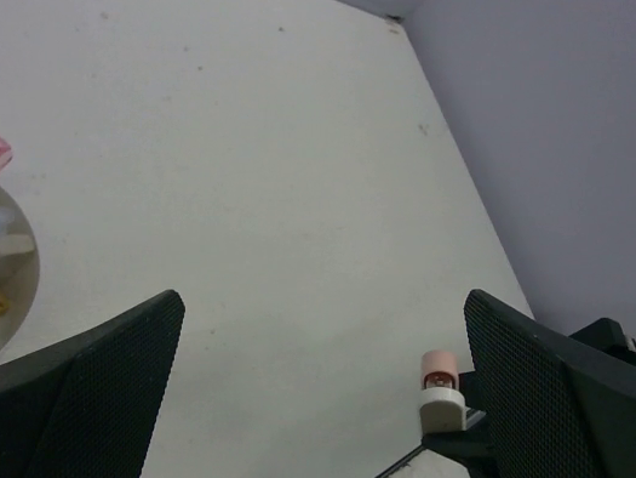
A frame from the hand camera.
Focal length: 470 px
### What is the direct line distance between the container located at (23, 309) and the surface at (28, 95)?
The Euclidean distance from the container located at (23, 309) to the surface at (28, 95) measures 23.4 cm.

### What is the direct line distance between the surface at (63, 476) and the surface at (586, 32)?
The Euclidean distance from the surface at (63, 476) to the surface at (586, 32) measures 92.2 cm.

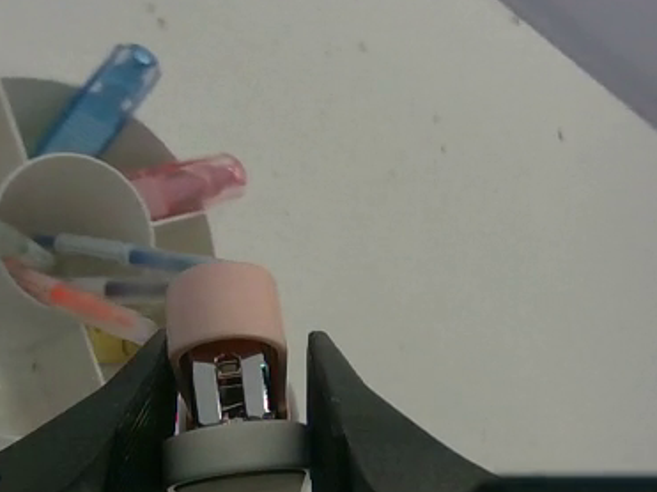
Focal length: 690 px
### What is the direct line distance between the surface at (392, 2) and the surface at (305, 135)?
The Euclidean distance from the surface at (392, 2) to the surface at (305, 135) measures 17.9 cm.

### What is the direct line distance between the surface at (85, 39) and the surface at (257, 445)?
The Euclidean distance from the surface at (85, 39) to the surface at (257, 445) measures 35.4 cm.

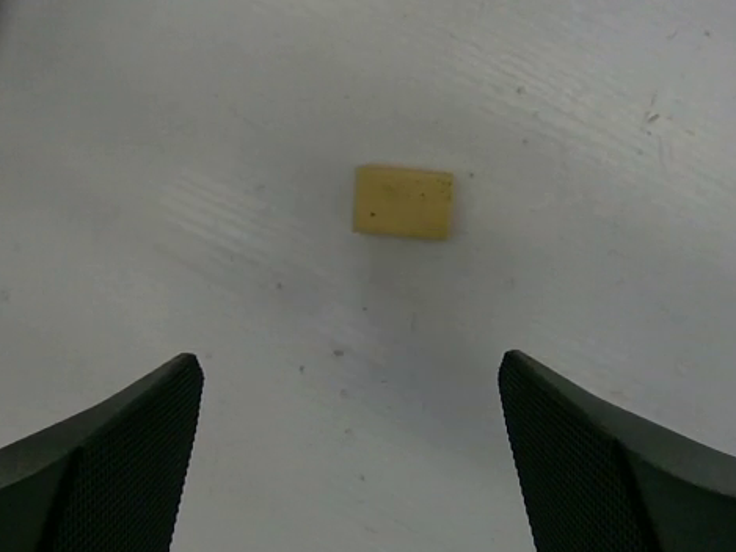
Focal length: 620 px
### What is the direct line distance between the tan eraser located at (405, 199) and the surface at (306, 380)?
The Euclidean distance from the tan eraser located at (405, 199) to the surface at (306, 380) measures 8.0 cm.

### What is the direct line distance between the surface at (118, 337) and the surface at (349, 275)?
The Euclidean distance from the surface at (118, 337) to the surface at (349, 275) measures 9.6 cm.

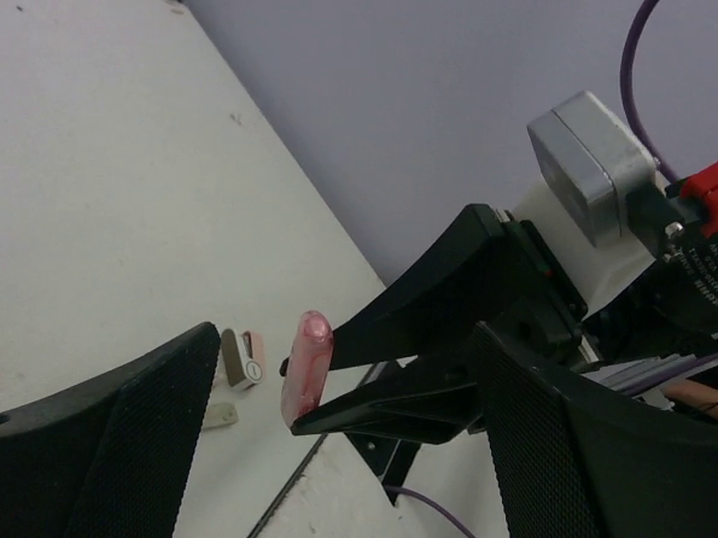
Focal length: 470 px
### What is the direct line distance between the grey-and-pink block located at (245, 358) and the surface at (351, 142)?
The Euclidean distance from the grey-and-pink block located at (245, 358) to the surface at (351, 142) measures 51.2 cm.

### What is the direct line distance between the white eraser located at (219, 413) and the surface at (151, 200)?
The Euclidean distance from the white eraser located at (219, 413) to the surface at (151, 200) measures 25.1 cm.

